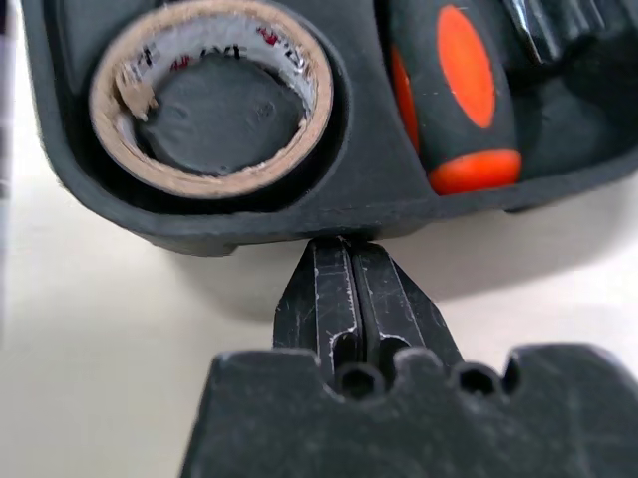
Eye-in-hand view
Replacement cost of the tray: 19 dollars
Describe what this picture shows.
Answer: A black gripper is at the edge of a dark tray on a pale surface, and the tray holds a roll of tape and a black and orange handled item.
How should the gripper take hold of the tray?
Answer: Grip its rim and keep it level
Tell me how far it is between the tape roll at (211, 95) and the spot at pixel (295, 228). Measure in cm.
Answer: 4.5
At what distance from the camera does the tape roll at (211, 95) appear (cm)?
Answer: 9.8
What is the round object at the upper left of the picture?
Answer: A roll of tape
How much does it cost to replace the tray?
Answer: 19 dollars
